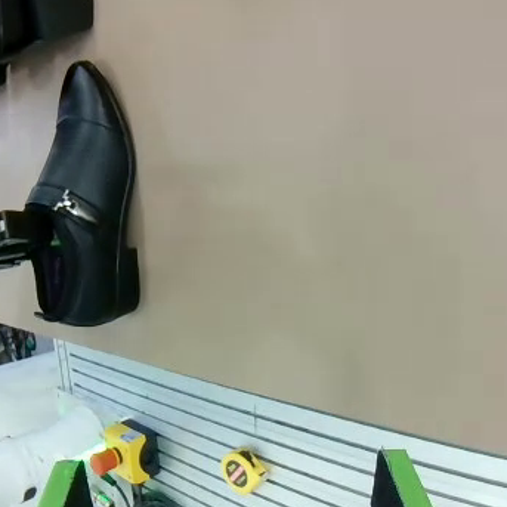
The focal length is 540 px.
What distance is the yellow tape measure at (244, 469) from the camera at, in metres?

0.679 metres

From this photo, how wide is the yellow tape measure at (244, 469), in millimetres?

61 millimetres

